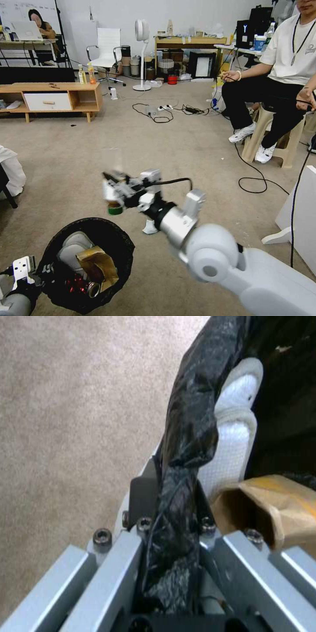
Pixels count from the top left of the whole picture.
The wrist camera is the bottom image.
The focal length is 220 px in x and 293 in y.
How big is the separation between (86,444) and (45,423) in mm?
101

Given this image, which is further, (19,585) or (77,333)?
(77,333)

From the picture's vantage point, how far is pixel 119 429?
0.543 m

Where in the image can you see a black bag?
(184, 448)

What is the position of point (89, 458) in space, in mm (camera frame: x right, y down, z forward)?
(-158, -27, 485)

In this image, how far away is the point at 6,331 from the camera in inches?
21.84

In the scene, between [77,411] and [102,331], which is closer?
[77,411]

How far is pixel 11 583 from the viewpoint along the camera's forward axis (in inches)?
13.59

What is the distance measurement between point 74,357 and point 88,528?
38.1cm

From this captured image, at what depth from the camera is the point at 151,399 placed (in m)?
0.615

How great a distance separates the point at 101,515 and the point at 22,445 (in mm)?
205

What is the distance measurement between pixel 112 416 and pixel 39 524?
0.874 ft

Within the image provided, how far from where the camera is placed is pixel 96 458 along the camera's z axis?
1.607 ft

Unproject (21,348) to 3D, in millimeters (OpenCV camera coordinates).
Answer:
(-365, -254, 547)

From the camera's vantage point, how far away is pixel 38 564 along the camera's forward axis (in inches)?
14.57

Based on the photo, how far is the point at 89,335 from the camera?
64.8 cm

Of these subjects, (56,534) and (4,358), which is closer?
(56,534)

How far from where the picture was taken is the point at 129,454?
1.716 ft
